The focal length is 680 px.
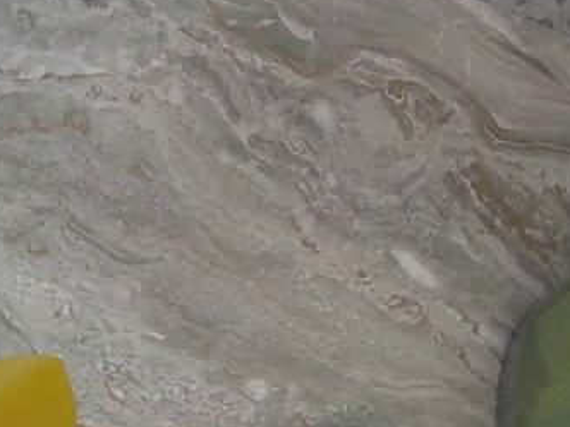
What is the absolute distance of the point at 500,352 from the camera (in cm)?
38.1

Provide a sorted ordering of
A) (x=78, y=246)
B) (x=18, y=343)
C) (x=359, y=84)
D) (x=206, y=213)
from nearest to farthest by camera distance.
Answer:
1. (x=18, y=343)
2. (x=78, y=246)
3. (x=206, y=213)
4. (x=359, y=84)

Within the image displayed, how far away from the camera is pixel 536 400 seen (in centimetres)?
33.3

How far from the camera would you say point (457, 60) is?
479 mm

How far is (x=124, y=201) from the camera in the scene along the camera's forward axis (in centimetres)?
36.0

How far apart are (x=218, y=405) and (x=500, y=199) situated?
0.22 metres

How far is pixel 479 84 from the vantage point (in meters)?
0.47

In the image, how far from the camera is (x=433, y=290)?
15.21 inches

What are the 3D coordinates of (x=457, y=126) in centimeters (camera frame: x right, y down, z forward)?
(11.8, -6.0, 44.9)

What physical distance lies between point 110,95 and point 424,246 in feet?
0.65

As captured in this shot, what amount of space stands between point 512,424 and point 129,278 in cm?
20.7

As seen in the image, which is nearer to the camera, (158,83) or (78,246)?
(78,246)

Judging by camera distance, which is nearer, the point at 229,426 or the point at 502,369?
the point at 229,426

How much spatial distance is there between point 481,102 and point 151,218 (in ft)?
0.81

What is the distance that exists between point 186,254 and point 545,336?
0.19 meters

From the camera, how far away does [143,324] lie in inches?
13.19

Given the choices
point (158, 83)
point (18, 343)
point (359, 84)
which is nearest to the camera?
point (18, 343)

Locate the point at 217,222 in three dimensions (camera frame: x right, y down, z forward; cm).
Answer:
(-3.4, 0.4, 36.9)

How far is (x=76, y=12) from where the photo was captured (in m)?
0.40

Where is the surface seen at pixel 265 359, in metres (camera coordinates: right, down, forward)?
(-0.008, 0.070, 0.343)

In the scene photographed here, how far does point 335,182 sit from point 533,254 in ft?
0.45

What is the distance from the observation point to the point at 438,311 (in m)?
0.38

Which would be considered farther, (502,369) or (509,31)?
(509,31)
